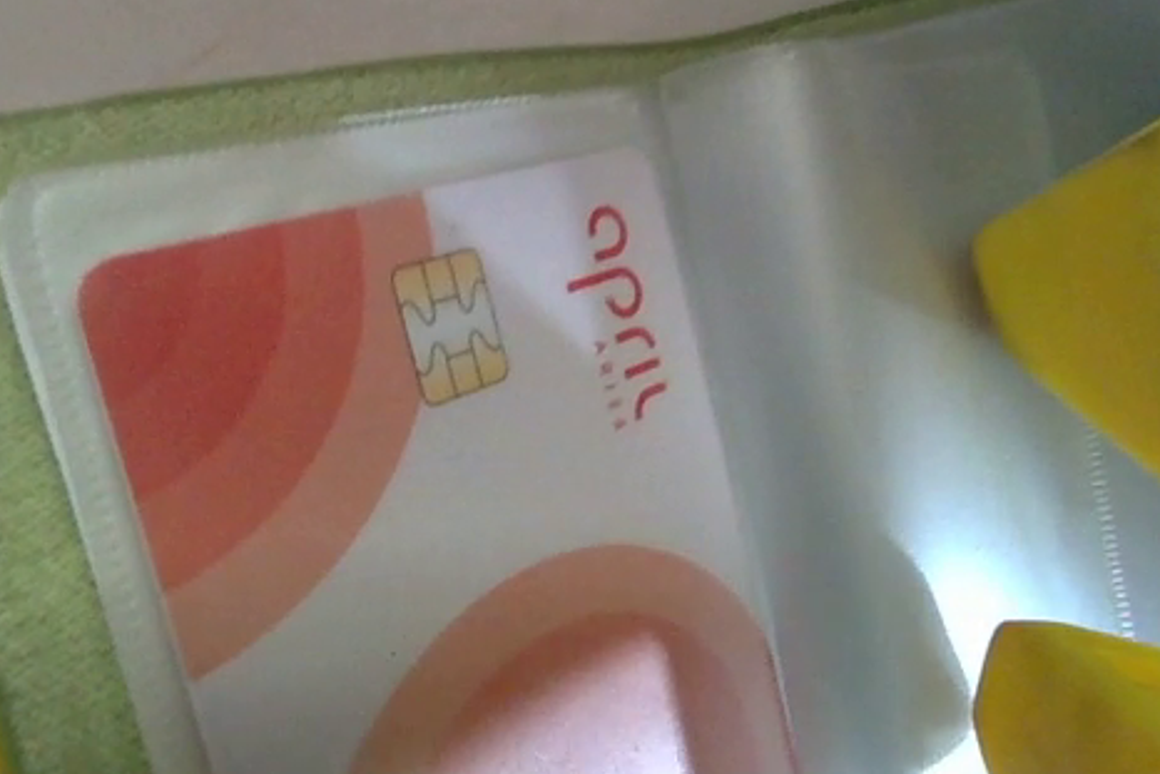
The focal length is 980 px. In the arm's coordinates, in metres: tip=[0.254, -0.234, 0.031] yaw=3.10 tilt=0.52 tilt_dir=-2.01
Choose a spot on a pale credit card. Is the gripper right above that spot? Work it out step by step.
Pale credit card: at (377, 464)
Going straight down, the gripper lands at: (542, 676)
Error right in the picture ≈ -0.016 m
Error up in the picture ≈ 0.022 m
Picture right, in the arm's axes = (cos(yaw), sin(yaw)) = (cos(3.10), sin(3.10)) = (-0.999, 0.042)
Picture up, in the arm's axes = (-sin(yaw), cos(yaw)) = (-0.042, -0.999)
Move = error right × picture right + error up × picture up = -0.016 × (-0.999, 0.042) + 0.022 × (-0.042, -0.999) = (0.015, -0.023) m
Goal = tip + move = (0.254, -0.234) + (0.015, -0.023) = (0.269, -0.257) m
Length of the move = √(0.015² + (-0.023)²) = 0.027 m
Lined up (within 0.02 m)? 0.027 ≥ 0.02, so no
